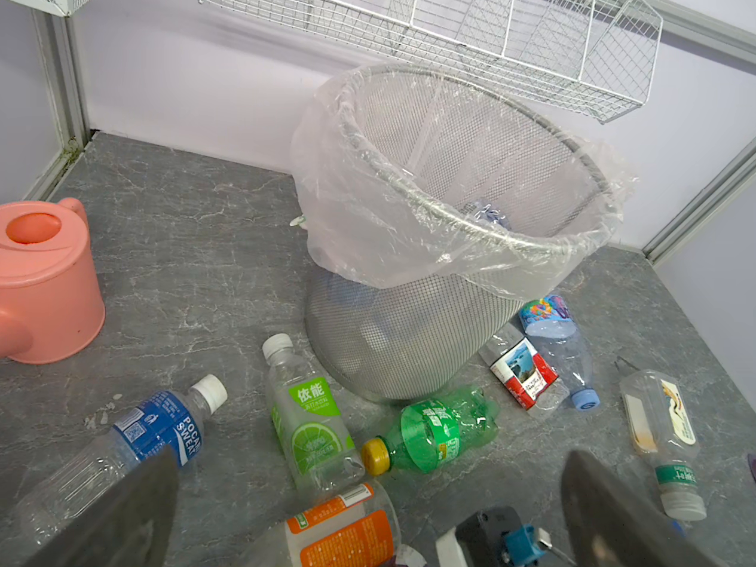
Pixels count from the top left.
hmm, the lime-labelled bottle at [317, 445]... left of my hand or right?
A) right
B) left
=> B) left
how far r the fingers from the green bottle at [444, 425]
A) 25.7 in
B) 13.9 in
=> B) 13.9 in
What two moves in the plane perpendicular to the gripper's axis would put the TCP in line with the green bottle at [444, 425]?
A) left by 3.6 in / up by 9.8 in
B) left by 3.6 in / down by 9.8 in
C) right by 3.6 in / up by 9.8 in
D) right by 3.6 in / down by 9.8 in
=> D) right by 3.6 in / down by 9.8 in
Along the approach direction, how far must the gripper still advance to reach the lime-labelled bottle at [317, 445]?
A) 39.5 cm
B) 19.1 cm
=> B) 19.1 cm
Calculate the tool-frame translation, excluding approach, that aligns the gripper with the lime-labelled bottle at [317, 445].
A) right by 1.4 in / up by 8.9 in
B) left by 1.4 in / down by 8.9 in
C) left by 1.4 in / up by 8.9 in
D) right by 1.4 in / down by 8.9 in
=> B) left by 1.4 in / down by 8.9 in
